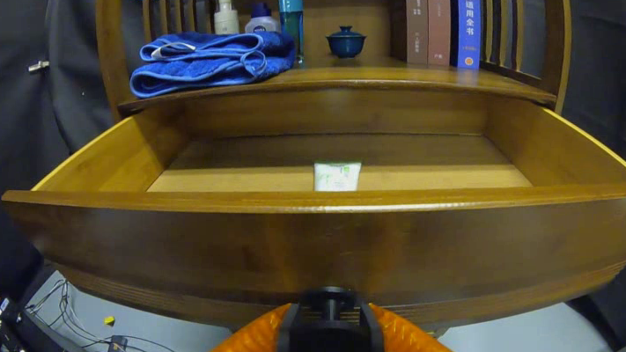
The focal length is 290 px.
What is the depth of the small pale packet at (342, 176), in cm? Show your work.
Actual span ≈ 4.9 cm
Opposite edges: (315, 177), (359, 176)
Span in pixels = √((359 − 315)² + (177 − 176)²) = 44 px
Depth = focal length × actual span ÷ span in pixels = 290 × 4.9 ÷ 44 = 32.3 cm
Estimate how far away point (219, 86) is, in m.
0.27
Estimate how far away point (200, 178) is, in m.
0.34
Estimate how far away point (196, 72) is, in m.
0.26
